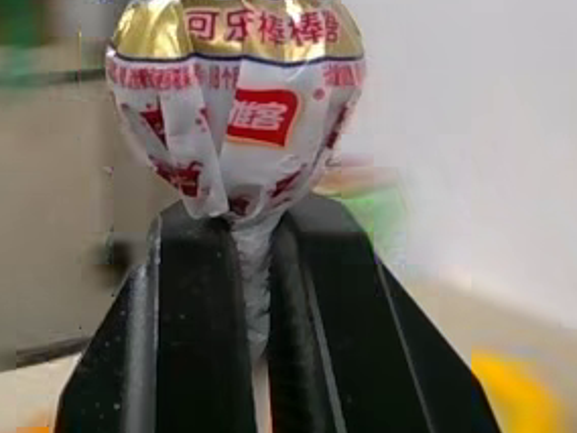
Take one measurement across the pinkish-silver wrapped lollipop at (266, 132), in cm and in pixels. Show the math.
Physical span: about 2.3 cm
Edges: (171, 188), (364, 76)
Span in the image = sqrt((364 - 171)^2 + (188 - 76)^2) = 223 px
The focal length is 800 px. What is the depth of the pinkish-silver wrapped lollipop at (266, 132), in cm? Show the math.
Distance = focal length * physical span / span in the image = 800 * 2.3 / 223 = 8.3 cm
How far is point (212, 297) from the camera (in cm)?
7.0
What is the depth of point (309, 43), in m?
0.080
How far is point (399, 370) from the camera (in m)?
0.065
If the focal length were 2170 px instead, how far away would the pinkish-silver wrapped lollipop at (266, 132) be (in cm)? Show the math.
Distance = focal length * physical span / span in the image = 2170 * 2.3 / 223 = 22.4 cm
